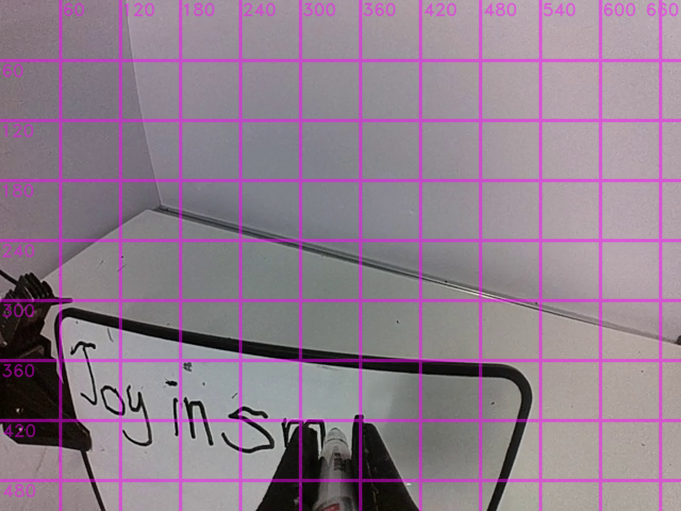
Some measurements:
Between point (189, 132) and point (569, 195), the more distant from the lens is point (189, 132).
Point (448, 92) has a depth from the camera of 43.2 centimeters.
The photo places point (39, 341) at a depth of 24.1 centimeters.
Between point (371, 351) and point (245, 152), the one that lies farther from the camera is point (245, 152).
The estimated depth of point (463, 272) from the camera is 55.7 centimeters.
